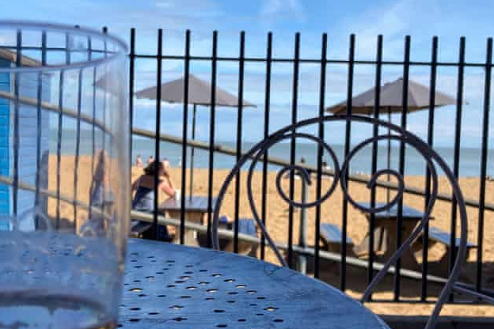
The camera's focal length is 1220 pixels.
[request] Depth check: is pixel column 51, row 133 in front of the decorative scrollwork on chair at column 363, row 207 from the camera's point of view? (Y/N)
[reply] Y
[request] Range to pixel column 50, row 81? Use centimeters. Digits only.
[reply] 135.7
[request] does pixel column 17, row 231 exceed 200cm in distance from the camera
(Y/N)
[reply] N
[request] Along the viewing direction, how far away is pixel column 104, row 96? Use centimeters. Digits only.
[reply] 136.0
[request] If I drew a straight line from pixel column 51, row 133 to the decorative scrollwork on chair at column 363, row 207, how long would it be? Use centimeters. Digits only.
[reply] 72.6
